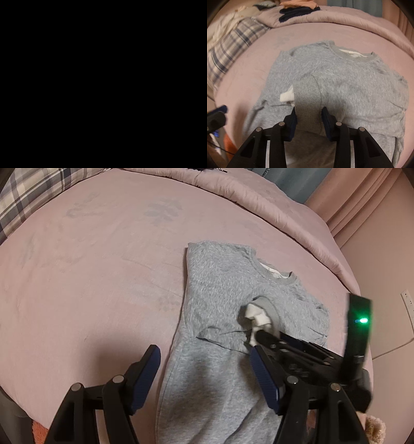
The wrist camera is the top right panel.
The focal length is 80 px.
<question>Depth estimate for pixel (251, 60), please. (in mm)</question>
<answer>286 millimeters</answer>
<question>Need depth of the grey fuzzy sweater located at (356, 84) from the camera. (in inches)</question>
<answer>6.0 inches</answer>
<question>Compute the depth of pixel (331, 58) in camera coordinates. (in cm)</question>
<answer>20.0 centimeters</answer>
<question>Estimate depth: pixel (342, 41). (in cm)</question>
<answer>24.4 centimeters</answer>
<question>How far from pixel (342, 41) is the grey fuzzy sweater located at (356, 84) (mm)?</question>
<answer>194 millimeters</answer>
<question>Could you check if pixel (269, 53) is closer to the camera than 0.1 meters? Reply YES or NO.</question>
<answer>NO</answer>
